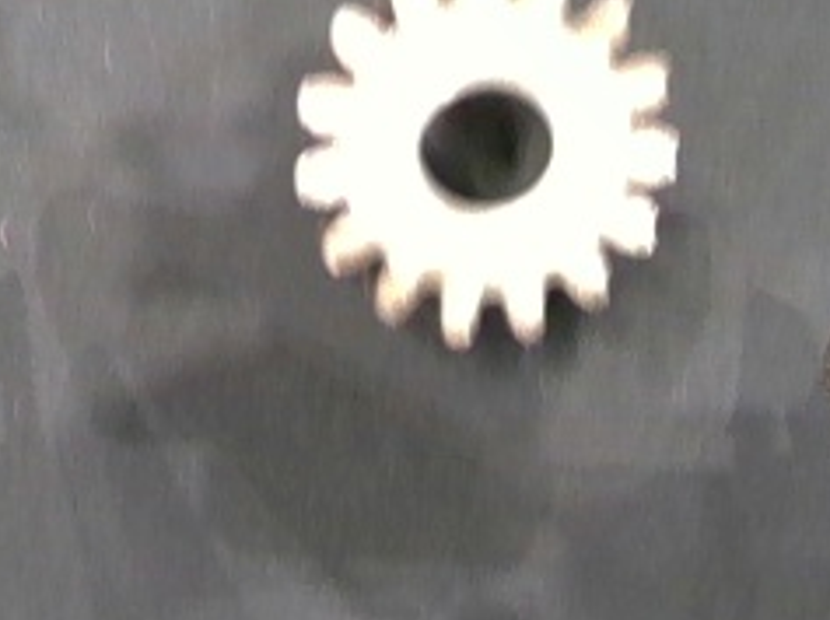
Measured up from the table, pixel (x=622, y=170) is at 1.5 centimeters.
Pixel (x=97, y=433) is 0.0 centimeters above the table.
